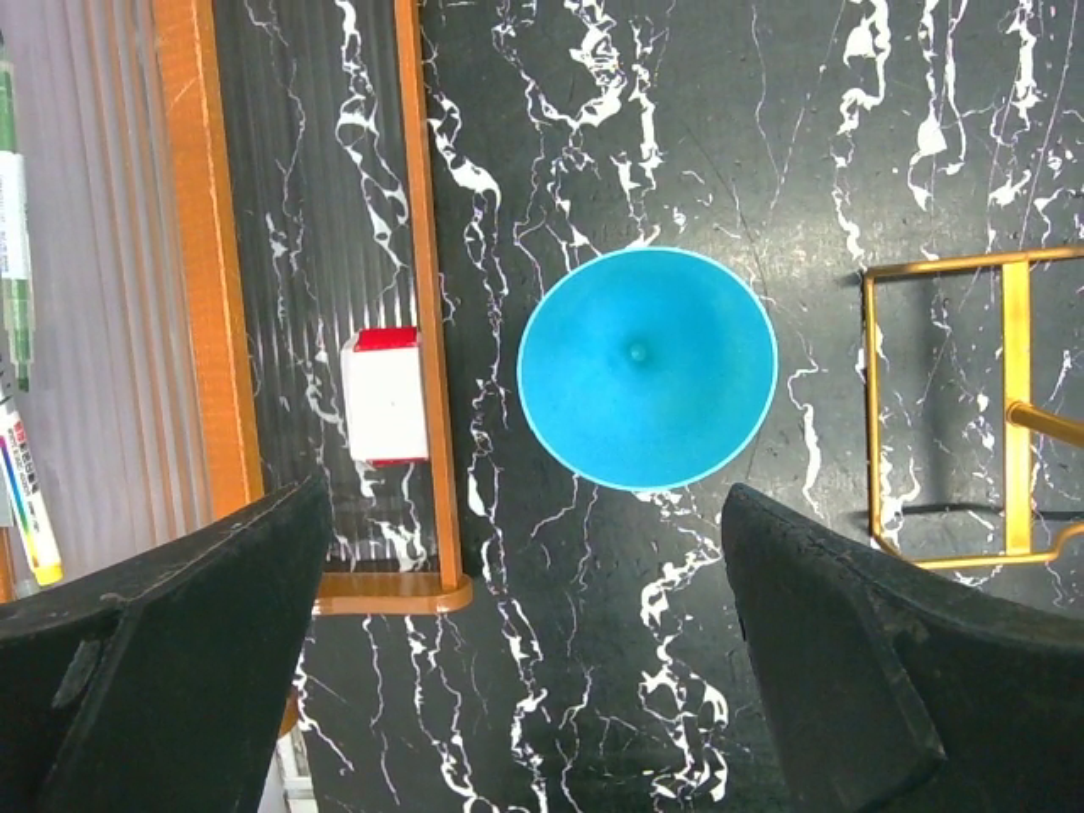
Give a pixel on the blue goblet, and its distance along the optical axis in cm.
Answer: (647,368), 32.5 centimetres
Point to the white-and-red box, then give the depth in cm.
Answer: (387,398), 38.5 centimetres
